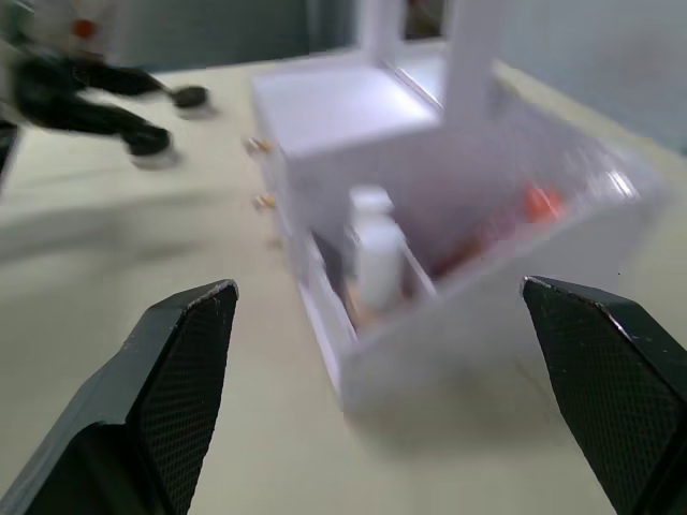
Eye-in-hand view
Depth to the point at column 662, row 403, please. In cm, please. No need to be exact. Tell me briefly. -> Maybe 6 cm.
The point at column 214, row 402: more than 19 cm from the lens or not? Answer yes or no. -> No
How far from the camera would you say the point at column 579, row 405 is (cm)? No need to be exact. Tell me briefly. -> I'd estimate 8 cm.
How much deeper does the point at column 293, row 148 sit in the image than the point at column 628, row 465 (cm)? No need to be exact. Tell me briefly. -> 20 cm.
Report the depth value at the point at column 619, row 359. In cm, please. No need to be exact. Tell me briefly. -> About 7 cm from the camera.
Checking: how far is the point at column 662, row 403 from the point at column 214, row 402 (cm)? No need to be exact. Tell me briefly. -> About 7 cm, straight-line.
How far is the point at column 627, row 307 from me, looking through this camera (cm)? No need to be exact. Tell me briefly. -> That's 7 cm.
